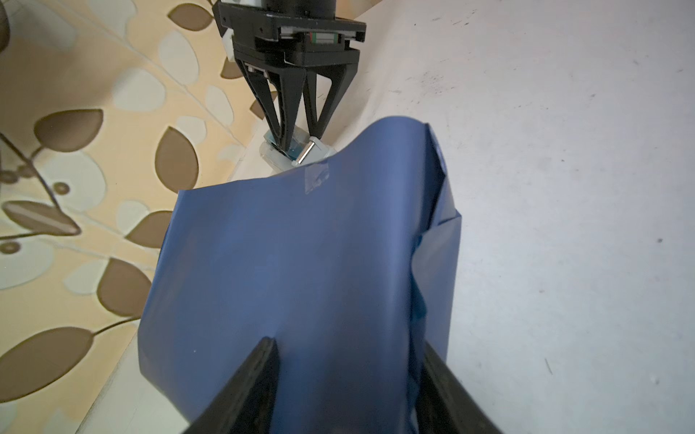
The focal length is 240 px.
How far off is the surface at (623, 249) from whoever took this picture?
10.9 centimeters
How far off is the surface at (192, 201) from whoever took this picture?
21.1 centimeters
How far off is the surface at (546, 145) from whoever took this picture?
15.1 centimeters
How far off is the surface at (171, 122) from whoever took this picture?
44.8 centimeters
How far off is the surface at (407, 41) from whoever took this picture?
32.3 centimeters
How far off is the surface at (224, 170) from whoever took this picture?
52.0 centimeters
